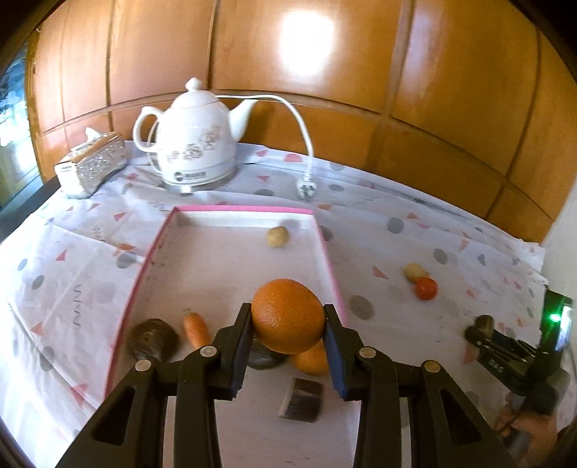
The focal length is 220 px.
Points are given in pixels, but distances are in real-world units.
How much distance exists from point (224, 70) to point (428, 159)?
1.605ft

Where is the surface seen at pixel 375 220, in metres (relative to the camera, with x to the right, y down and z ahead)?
(0.143, -0.048, 0.332)

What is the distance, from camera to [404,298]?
0.24 m

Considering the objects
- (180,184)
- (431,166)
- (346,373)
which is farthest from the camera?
(431,166)

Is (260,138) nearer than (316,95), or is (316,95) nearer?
(316,95)

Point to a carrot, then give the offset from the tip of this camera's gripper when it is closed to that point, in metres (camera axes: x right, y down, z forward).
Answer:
[195,328], offset (-0.073, 0.028, 0.030)

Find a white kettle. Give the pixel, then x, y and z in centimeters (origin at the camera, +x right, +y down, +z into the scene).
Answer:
(195,144), at (-14.1, -16.5, 29.5)

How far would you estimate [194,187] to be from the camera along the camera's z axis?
1.135 ft

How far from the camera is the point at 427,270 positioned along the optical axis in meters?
0.28

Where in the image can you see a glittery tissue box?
(90, 166)

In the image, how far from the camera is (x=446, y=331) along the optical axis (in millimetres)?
207

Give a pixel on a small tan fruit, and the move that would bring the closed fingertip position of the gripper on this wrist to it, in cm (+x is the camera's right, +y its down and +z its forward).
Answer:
(277, 237), offset (-1.0, -5.0, 12.2)

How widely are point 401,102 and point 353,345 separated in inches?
18.28

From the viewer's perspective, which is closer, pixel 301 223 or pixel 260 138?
pixel 301 223

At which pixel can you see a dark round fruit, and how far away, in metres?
(153, 339), 0.141 metres

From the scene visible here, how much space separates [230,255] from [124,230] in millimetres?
179

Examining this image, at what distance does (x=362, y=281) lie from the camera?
9.72 inches

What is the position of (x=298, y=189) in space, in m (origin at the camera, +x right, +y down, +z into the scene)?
(0.020, -0.102, 0.361)

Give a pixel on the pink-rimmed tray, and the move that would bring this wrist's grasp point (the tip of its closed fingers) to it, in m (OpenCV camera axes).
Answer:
(152, 259), offset (-0.142, -0.025, 0.074)

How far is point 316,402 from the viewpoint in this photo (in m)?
0.12

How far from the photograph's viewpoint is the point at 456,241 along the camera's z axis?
1.059ft

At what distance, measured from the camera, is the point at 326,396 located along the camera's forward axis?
14.8 centimetres

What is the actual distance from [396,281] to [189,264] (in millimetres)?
252
